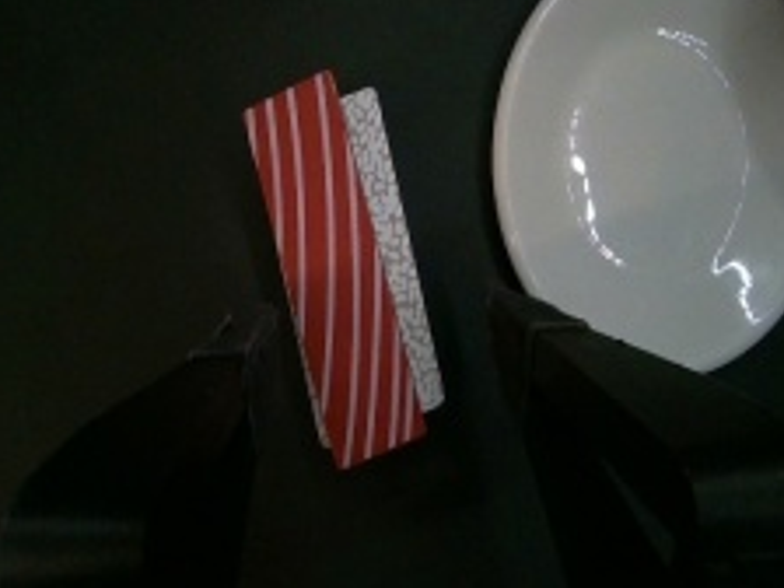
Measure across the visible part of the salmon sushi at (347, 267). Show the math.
Actual size ~ 3.7 cm
Edges: (285, 282), (411, 252)
Size in pixels = sqrt((411 - 285)**2 + (282 - 252)**2) = 130 px
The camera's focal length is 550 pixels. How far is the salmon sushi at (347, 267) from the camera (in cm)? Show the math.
Distance from the camera = focal length * actual size / size in pixels = 550 * 3.7 / 130 = 15.7 cm
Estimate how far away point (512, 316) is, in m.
0.128
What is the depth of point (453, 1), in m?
0.177
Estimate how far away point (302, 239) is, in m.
0.148
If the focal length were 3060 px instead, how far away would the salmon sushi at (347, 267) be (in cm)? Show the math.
Distance from the camera = focal length * actual size / size in pixels = 3060 * 3.7 / 130 = 87.1 cm
